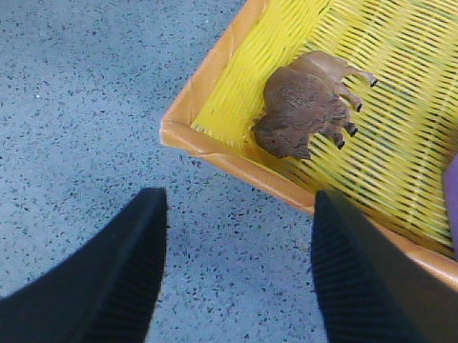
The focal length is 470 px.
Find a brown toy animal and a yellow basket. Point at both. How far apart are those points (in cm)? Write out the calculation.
Brown toy animal: pixel (304, 90), depth ≈ 28.1 cm
Yellow basket: pixel (427, 26), depth ≈ 36.3 cm
Offset across the image ≈ 11.8 cm
Depth offset = 36.3 − 28.1 = 8.2 cm
Total distance = √(offset across the image² + depth offset²) = √(11.8² + 8.2²) = 14.4 cm
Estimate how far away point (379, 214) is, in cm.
28.0
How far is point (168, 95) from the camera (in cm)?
32.7
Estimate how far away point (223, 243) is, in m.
0.278
